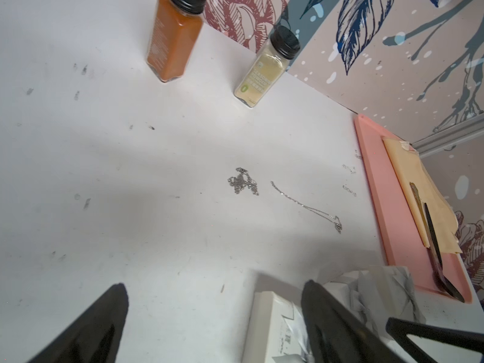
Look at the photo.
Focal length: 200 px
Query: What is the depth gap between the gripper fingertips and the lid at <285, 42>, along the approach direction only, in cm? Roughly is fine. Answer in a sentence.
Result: Counting only the direction the gripper points, the lid at <285, 42> is ahead of the jaw tips by 25cm.
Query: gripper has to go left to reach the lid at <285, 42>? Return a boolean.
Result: false
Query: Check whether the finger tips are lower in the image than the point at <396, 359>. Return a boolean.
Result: False.
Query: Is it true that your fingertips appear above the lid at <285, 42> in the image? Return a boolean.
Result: False.
